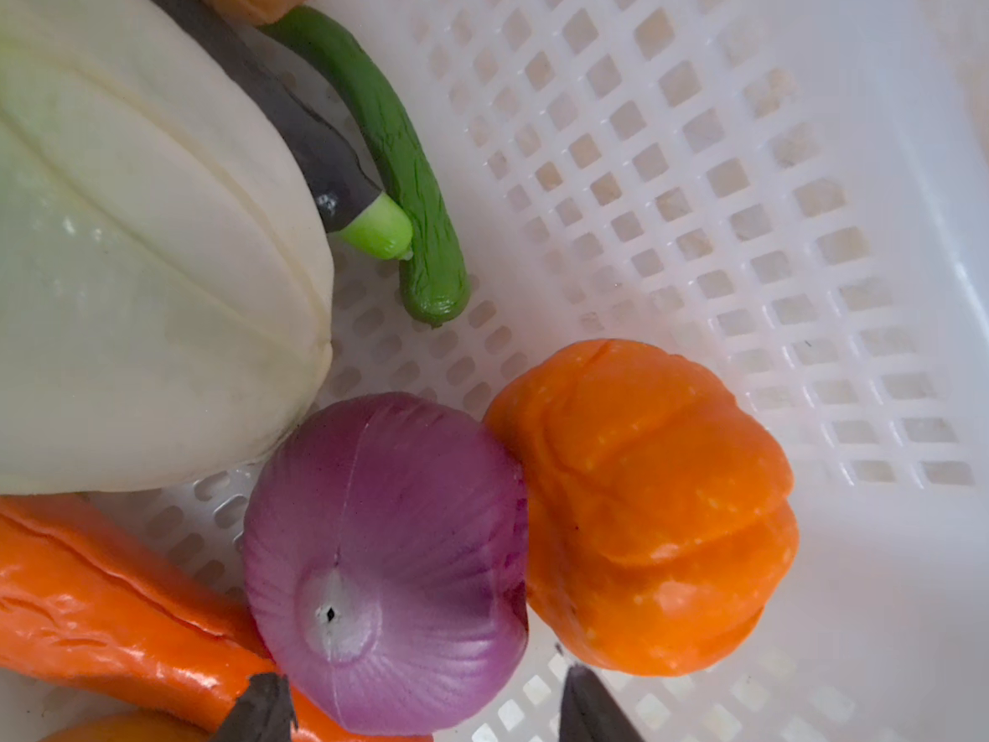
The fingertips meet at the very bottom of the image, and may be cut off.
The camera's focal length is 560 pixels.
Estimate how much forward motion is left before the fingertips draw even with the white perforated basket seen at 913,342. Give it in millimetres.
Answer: Looks like 46 mm.
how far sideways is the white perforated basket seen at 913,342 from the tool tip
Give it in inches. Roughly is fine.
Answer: From here, 4 in to the right.
